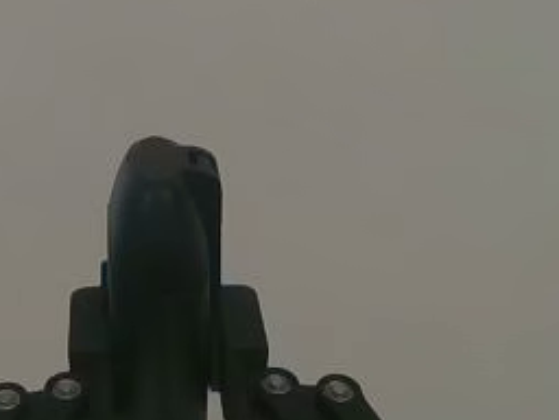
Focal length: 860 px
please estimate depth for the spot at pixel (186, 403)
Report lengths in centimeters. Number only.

16.3

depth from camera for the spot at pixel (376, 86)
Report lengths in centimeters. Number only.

53.0

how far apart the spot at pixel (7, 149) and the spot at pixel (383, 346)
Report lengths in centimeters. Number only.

29.3

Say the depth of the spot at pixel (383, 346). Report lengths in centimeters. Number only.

57.5

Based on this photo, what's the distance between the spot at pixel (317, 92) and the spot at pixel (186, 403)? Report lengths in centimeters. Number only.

39.4

